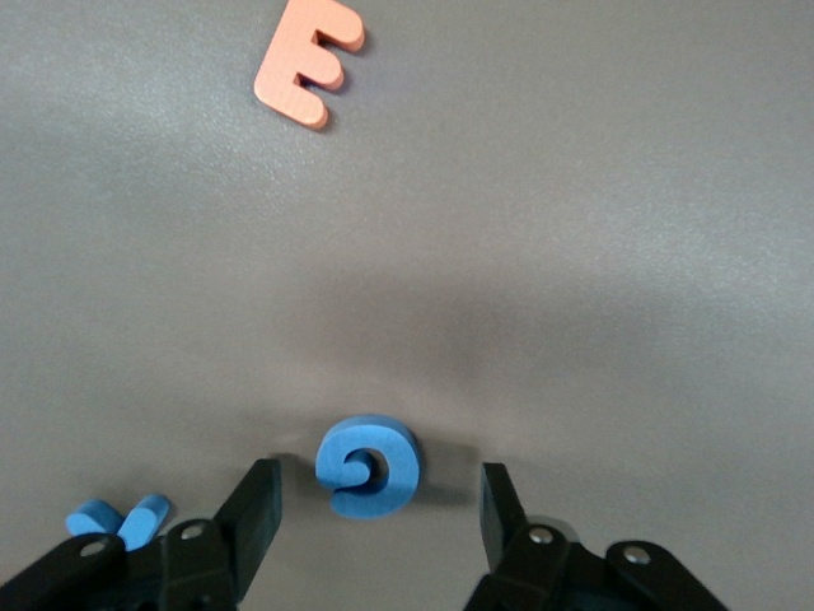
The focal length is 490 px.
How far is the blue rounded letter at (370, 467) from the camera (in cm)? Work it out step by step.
Physical size ≈ 3.3 cm
Opposite edges: (346, 419), (392, 512)
Size in the image = √((392 − 346)² + (512 − 419)²) = 104 px
Distance = focal length × physical size ÷ size in the image = 490 × 3.3 ÷ 104 = 15.5 cm
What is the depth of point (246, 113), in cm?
14.0
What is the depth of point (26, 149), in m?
0.140
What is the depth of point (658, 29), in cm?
13.8
